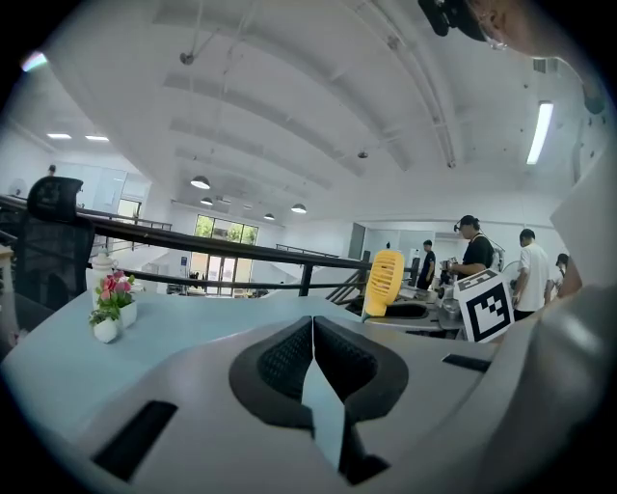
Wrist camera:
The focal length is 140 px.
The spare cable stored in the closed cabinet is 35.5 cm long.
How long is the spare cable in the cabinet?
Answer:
35.5 cm
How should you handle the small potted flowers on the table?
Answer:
Gently, keeping them upright
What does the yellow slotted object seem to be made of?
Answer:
It seems to be made of plastic.
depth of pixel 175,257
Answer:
5.14m from the camera.
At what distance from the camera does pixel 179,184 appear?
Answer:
It's roughly 4.56m from the lens.
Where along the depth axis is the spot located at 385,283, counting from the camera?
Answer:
That's 0.18m.
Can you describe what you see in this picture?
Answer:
A black two-fingered gripper is over a table with small potted flowers, a yellow slotted object and a cube with a black-and-white marker, while several people stand in the background of a bright white room with railings.
